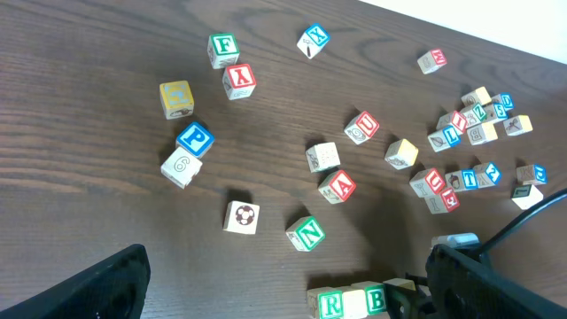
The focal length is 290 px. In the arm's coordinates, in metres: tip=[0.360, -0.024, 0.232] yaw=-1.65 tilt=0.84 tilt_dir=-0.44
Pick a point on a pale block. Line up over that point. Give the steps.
Pale block: at (243, 212)
Where the gripper would land: (201, 255)
Error right in the image ~ 0.036 m
Error up in the image ~ 0.045 m
Image right, in the arm's axes = (cos(yaw), sin(yaw)) = (cos(-1.65), sin(-1.65)) = (-0.079, -0.997)
Image up, in the arm's axes = (-sin(yaw), cos(yaw)) = (0.997, -0.079)
Move = error right * image right + error up * image up = 0.036 * (-0.079, -0.997) + 0.045 * (0.997, -0.079) = (0.042, -0.039) m
New position = tip + move = (0.360, -0.024) + (0.042, -0.039) = (0.402, -0.063) m
Length of the move = sqrt(0.042**2 + (-0.039)**2) = 0.057 m
Already lined up (within 0.02 m)? 0.057 >= 0.02, so no
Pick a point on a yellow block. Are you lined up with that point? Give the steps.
Yellow block: at (175, 94)
Where the gripper would land: (201, 255)
Error right in the image ~ -0.047 m
Error up in the image ~ 0.166 m
Image right, in the arm's axes = (cos(yaw), sin(yaw)) = (cos(-1.65), sin(-1.65)) = (-0.079, -0.997)
Image up, in the arm's axes = (-sin(yaw), cos(yaw)) = (0.997, -0.079)
Move = error right * image right + error up * image up = -0.047 * (-0.079, -0.997) + 0.166 * (0.997, -0.079) = (0.169, 0.034) m
New position = tip + move = (0.360, -0.024) + (0.169, 0.034) = (0.529, 0.010) m
Length of the move = sqrt(0.169**2 + 0.034**2) = 0.172 m
Lined up (within 0.02 m)? 0.172 >= 0.02, so no
